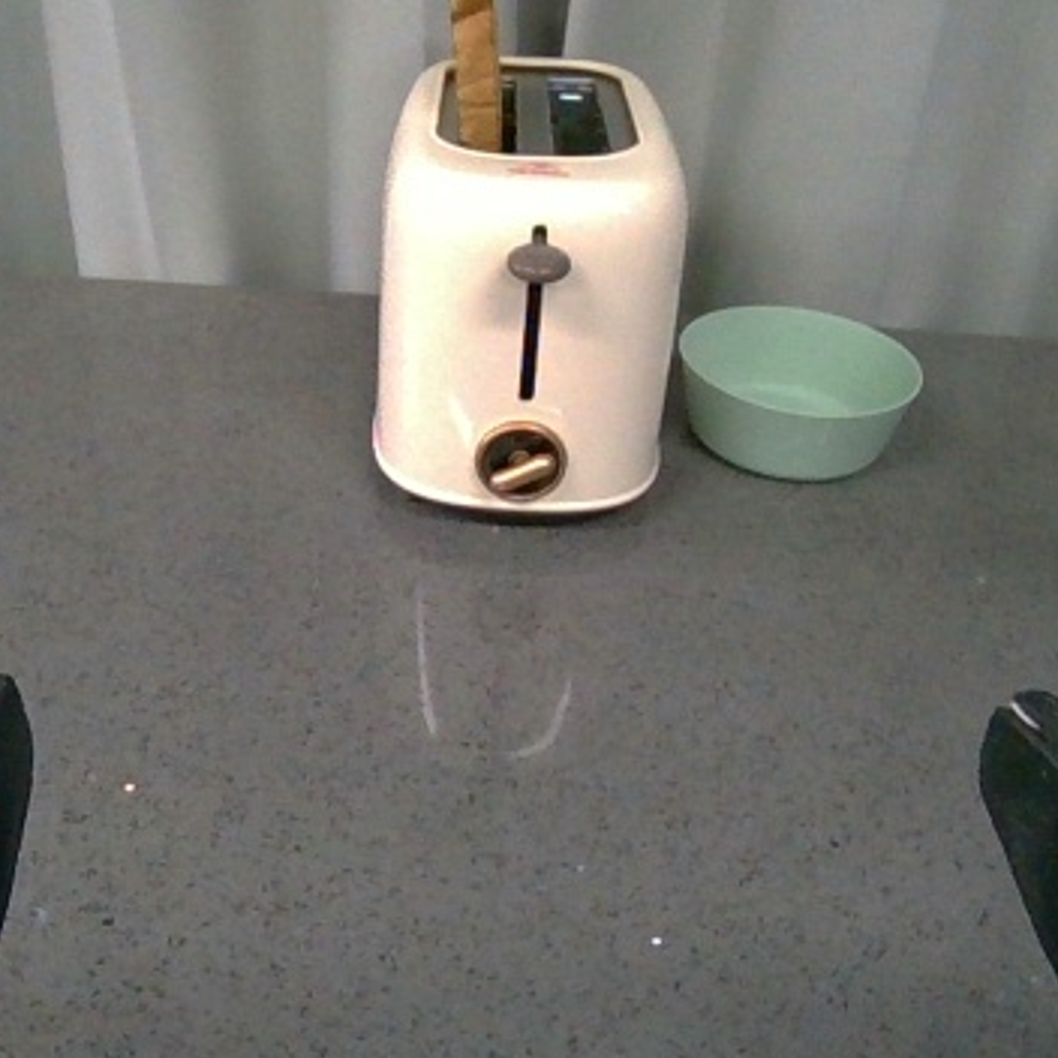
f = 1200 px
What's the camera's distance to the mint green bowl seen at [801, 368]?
about 66.7 centimeters
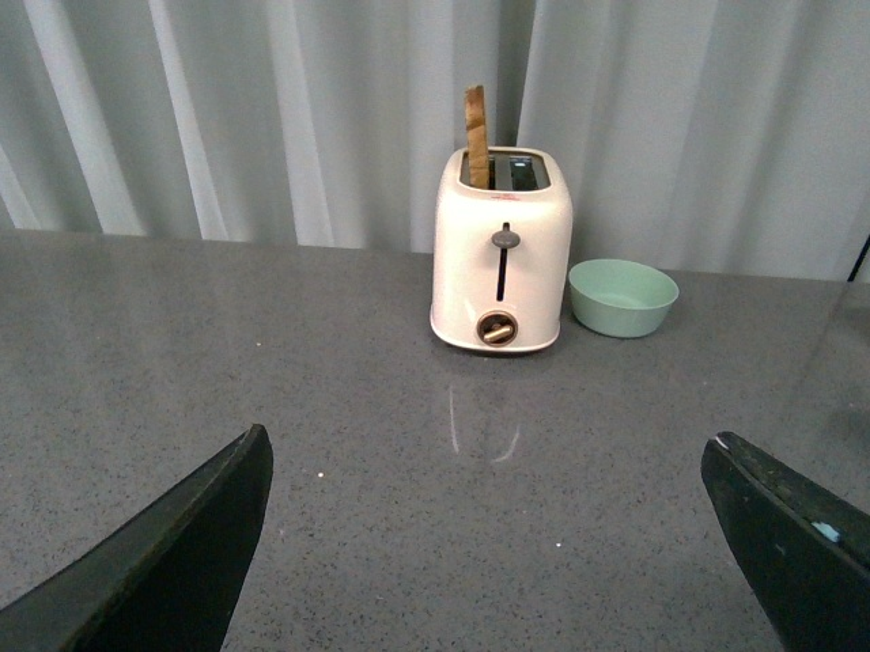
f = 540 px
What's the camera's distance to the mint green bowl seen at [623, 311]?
about 56.8 centimeters
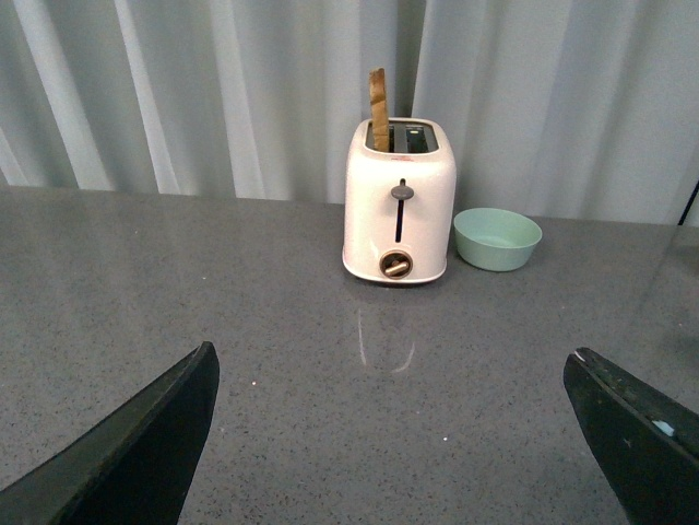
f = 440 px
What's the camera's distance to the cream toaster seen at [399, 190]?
about 45.6 centimeters
